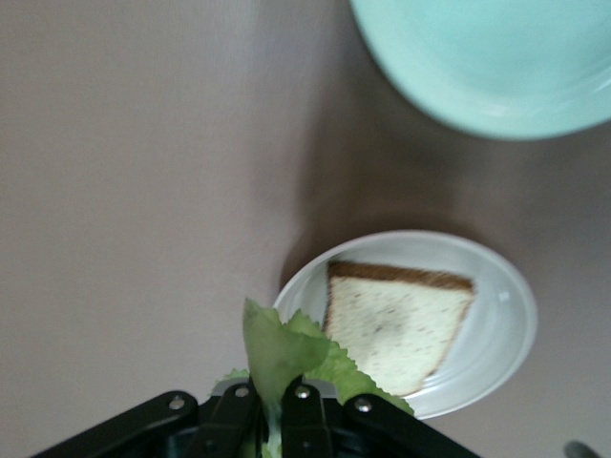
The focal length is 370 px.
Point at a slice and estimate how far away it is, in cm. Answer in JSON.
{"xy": [395, 317], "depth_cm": 27.9}
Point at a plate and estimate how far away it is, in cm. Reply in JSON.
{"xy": [493, 343], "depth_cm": 29.6}
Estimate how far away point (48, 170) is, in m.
0.248
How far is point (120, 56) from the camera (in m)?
0.210
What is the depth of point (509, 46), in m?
0.192
